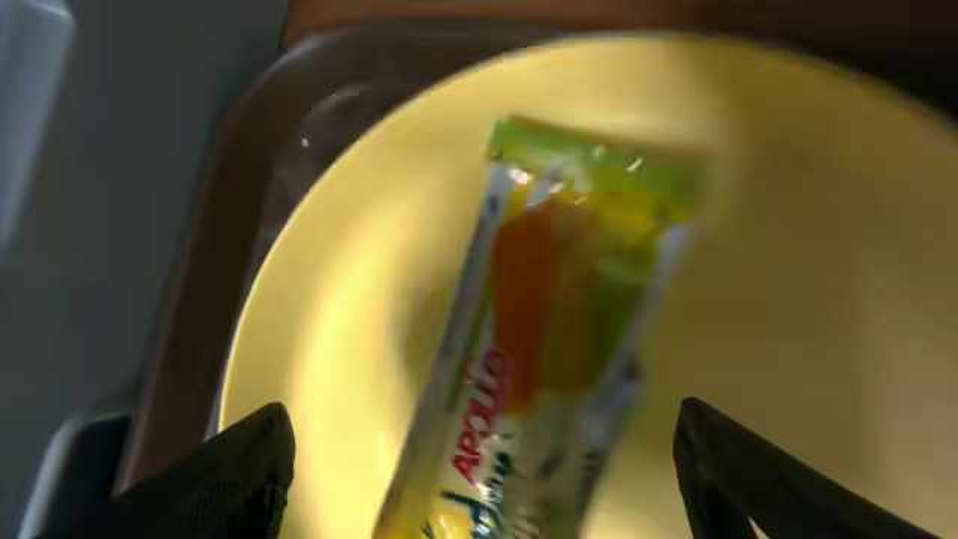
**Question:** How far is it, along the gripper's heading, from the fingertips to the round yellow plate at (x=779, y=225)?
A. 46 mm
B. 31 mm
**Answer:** B

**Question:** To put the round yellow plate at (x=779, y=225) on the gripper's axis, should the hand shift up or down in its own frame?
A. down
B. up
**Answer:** B

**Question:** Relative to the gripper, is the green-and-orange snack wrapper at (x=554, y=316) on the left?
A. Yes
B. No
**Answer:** B

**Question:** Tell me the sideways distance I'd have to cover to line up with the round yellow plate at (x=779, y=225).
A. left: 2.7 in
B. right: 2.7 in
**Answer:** B

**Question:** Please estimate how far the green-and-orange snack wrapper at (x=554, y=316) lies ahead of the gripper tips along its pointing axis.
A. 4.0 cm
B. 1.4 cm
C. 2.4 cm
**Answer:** C

